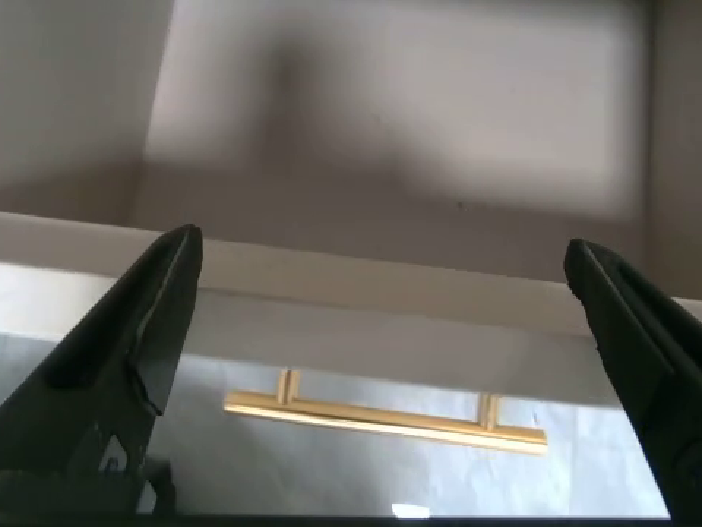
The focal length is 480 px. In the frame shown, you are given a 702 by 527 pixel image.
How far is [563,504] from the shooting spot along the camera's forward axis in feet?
1.96

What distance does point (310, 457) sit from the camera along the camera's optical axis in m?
0.61

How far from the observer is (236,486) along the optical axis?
61.5cm

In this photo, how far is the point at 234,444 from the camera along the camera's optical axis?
62.0cm

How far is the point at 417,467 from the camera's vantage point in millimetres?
604

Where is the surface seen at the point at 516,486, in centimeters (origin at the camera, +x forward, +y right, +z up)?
(60.0, 20.9, -28.1)

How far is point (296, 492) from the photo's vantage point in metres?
0.61

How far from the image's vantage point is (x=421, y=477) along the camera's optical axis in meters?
0.60

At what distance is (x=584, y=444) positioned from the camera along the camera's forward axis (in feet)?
1.99

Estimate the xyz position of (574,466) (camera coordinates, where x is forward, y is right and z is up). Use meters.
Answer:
(0.603, 0.283, -0.257)

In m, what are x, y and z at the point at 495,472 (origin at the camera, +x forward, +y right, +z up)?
(0.602, 0.182, -0.263)

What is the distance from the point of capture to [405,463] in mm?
604
